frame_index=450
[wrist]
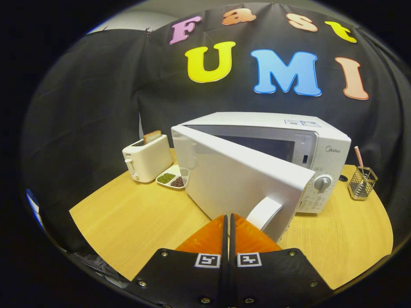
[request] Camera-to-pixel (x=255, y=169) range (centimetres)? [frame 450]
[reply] 13.7 cm
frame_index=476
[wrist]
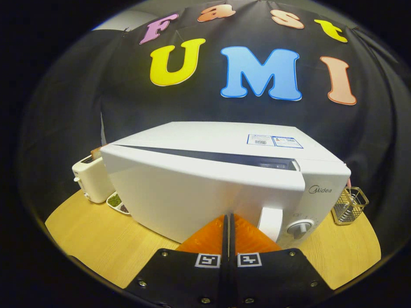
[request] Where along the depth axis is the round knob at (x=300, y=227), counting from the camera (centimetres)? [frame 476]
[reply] 13.5 cm
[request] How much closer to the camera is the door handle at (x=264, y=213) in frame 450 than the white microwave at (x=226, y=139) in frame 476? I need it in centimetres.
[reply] 8.9 cm
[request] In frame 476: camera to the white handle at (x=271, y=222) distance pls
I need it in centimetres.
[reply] 10.3 cm
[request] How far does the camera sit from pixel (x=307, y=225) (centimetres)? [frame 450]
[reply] 24.1 cm
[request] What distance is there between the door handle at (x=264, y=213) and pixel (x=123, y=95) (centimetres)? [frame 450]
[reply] 115.0 cm
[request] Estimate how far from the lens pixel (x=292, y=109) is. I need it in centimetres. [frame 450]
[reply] 56.2 cm
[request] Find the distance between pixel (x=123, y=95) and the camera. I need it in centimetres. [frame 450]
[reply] 85.6 cm
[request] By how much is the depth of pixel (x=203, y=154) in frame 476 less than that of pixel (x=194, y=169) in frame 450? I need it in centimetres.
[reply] 12.2 cm
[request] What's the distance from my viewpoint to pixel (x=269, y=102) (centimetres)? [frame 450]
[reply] 60.7 cm
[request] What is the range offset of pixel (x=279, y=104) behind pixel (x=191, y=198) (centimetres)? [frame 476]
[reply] 33.8 cm
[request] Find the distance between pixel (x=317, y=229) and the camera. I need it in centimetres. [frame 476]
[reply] 23.2 cm
